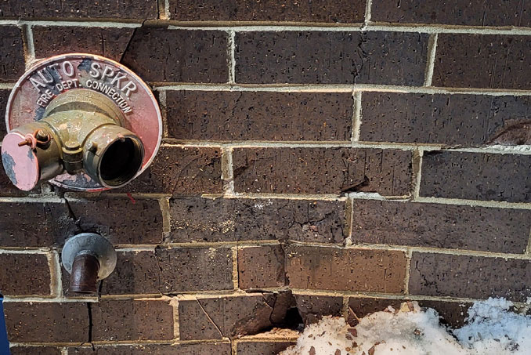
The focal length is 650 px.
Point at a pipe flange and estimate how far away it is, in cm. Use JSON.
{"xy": [96, 81], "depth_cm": 97.2}
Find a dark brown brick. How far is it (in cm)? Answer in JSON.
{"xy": [330, 58], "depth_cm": 98.2}
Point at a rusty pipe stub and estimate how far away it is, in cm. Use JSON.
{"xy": [88, 261], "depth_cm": 101.3}
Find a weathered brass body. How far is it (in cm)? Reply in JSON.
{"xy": [84, 139], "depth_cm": 89.3}
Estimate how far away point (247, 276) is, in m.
1.08
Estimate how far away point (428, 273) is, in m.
1.06
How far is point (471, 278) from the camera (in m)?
1.06
